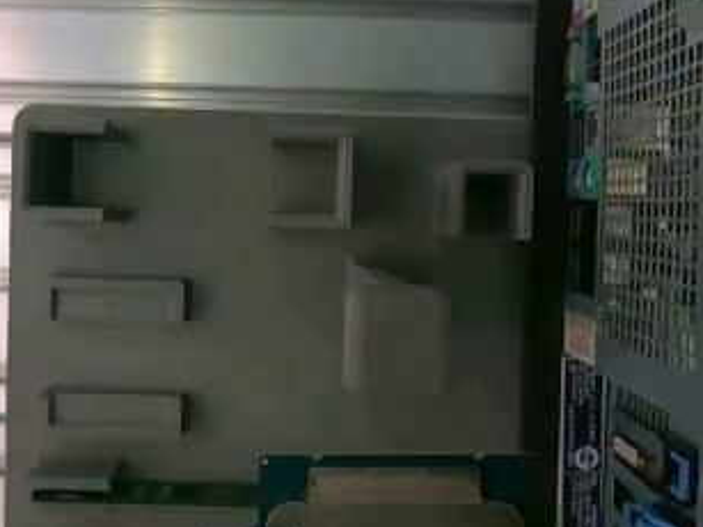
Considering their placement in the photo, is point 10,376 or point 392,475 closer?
point 392,475

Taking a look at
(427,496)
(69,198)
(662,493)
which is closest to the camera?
(427,496)

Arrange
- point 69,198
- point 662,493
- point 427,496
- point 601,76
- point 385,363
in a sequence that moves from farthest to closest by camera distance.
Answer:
point 69,198 > point 601,76 > point 662,493 > point 385,363 > point 427,496

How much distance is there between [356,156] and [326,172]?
0.014 meters

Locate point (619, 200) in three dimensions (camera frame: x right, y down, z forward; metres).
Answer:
(0.092, -0.022, 0.310)

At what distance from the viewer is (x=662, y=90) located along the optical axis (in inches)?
10.72

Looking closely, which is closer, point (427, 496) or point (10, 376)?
point (427, 496)

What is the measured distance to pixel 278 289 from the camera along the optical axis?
14.85 inches

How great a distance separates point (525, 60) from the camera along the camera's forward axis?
382 mm

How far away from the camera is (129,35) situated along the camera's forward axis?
1.227 ft

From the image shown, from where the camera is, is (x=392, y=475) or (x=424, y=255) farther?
(x=424, y=255)

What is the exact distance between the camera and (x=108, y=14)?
0.373 metres

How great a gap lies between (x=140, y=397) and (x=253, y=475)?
0.188ft

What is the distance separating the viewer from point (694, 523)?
0.809 feet

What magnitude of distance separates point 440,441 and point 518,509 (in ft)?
0.781

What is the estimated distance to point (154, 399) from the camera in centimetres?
37.0

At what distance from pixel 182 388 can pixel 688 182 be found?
0.219 metres

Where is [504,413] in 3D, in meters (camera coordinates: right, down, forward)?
(0.064, 0.063, 0.385)

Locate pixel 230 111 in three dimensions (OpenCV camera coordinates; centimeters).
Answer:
(-5.0, -6.3, 37.1)

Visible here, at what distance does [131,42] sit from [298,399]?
0.165 metres

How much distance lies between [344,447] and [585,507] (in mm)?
101

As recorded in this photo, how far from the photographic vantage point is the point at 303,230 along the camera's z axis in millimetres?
376

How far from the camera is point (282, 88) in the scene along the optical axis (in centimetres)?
37.8
